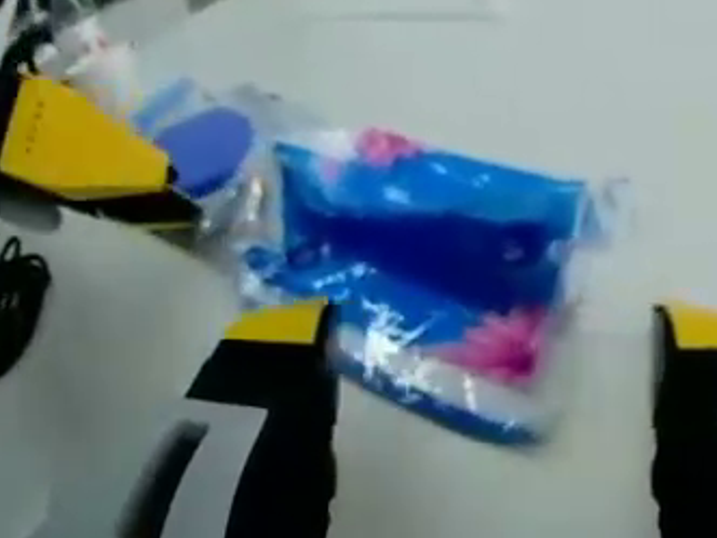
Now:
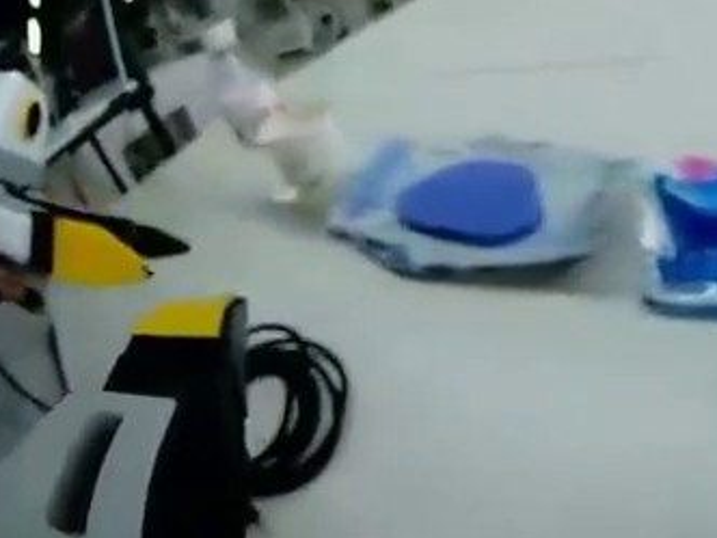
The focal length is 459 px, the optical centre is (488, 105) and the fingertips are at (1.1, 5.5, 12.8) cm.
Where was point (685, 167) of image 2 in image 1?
[364, 143]
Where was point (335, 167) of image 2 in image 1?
[120, 102]
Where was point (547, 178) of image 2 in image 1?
[263, 134]
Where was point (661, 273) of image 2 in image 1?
[253, 265]
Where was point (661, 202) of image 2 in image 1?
[283, 181]
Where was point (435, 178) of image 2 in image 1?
[188, 120]
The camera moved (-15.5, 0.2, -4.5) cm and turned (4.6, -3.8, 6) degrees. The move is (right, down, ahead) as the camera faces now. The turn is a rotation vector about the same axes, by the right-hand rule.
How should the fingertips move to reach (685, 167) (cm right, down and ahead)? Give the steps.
Match in image 1: (364, 143)
Lens distortion: noticeable, but triangulation still works here
Without the rotation = (364, 143) rotated by (-4.6, 3.8, -6) degrees = (401, 191)
Disparity in x = 401 - 685 = -284 px
Pixels from centre = 401 - 488 = -87 px
Depth = (focal length * move right - pixels from centre * move ahead) / disparity = (459 * (-15.5) - (-87) * (-4.5)) / (-284) = (-7114.5 - 391.5) / (-284) = -7506 / (-284) = 26.4 cm
Right of the camera ≈ 12.2 cm
Down from the camera ≈ 3.8 cm
From the fingertips = (right, down, depth) - fingertips = (12.2, 3.8, 26.4) - (1.1, 5.5, 12.8) = (11.1, -1.7, 13.6) cm
Between the fingers? no
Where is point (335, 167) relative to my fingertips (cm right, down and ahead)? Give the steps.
Match in image 1: (120, 102)
Lens distortion: too large to triangulate
Depth ≈ 35.0 cm
Right of the camera ≈ -12.2 cm
Down from the camera ≈ 5.0 cm
From the fingertips = (right, down, depth) - fingertips = (-12.2, 5.0, 35.0) - (1.1, 5.5, 12.8) = (-13.3, -0.5, 22.2) cm
Between the fingers? no
